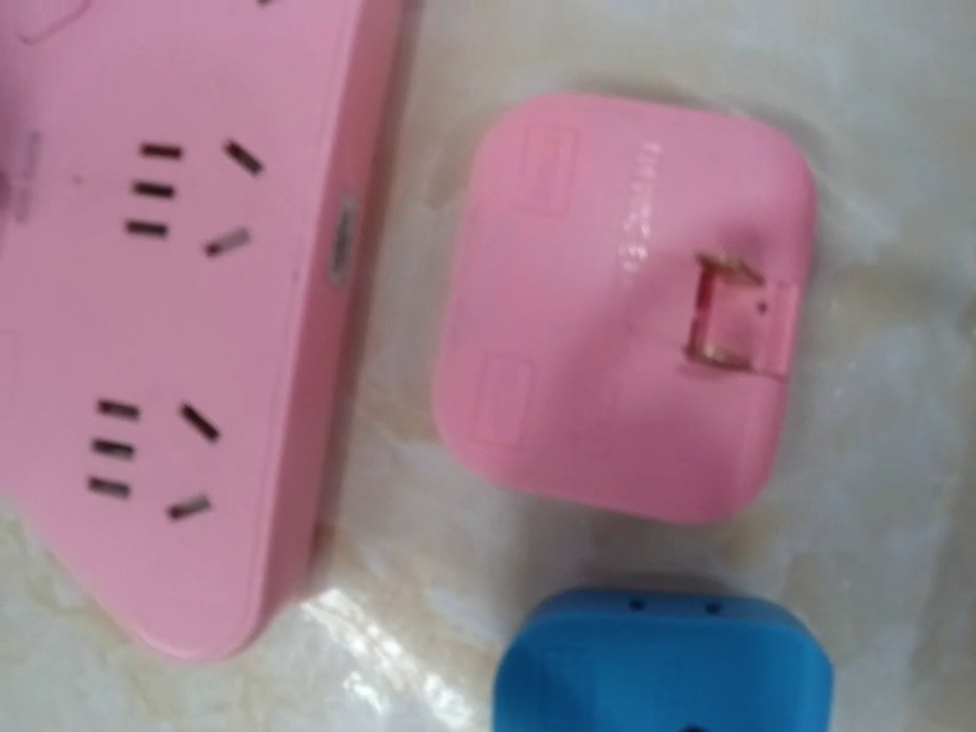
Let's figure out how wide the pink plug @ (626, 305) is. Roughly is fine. About 6 centimetres, judging by the image.
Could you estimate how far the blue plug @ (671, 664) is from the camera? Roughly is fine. Estimated at 12 centimetres.
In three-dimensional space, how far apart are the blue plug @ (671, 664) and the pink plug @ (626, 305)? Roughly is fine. 6 centimetres
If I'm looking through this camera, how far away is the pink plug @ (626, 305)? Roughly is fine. It's about 12 centimetres away.
